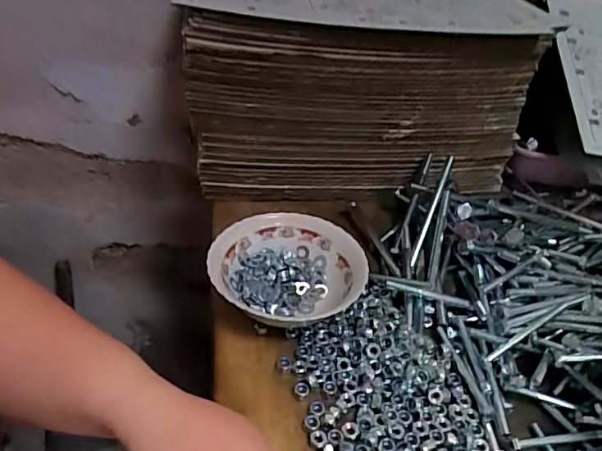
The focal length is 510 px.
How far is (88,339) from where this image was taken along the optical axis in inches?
11.95

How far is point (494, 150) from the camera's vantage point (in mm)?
665

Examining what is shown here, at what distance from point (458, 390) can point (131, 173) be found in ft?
2.065

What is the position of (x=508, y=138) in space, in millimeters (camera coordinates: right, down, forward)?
(267, -112, 657)

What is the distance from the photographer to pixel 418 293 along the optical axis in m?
0.504

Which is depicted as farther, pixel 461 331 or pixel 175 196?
pixel 175 196

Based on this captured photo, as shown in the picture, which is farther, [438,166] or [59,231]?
[59,231]

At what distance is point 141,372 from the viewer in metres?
0.294

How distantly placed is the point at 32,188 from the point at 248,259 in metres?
0.538

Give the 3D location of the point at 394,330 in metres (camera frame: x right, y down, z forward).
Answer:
(0.084, 0.093, 0.454)

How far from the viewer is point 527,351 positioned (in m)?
0.470

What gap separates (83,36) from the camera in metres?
0.734

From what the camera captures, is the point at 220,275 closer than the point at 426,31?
Yes

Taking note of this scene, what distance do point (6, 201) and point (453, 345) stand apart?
2.506 ft

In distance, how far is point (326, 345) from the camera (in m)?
0.460

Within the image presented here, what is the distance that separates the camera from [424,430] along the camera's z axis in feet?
1.326

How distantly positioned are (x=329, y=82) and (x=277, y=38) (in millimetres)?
77

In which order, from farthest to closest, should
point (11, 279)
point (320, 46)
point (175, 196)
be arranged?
point (175, 196), point (320, 46), point (11, 279)

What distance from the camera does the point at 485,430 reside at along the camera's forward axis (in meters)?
0.409

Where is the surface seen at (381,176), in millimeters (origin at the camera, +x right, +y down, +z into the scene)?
(104, -63, 655)

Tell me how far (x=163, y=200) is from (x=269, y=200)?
0.304 metres

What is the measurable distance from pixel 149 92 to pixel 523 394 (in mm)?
639

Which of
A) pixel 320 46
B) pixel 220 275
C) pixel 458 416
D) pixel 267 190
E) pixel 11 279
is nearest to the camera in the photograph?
pixel 11 279
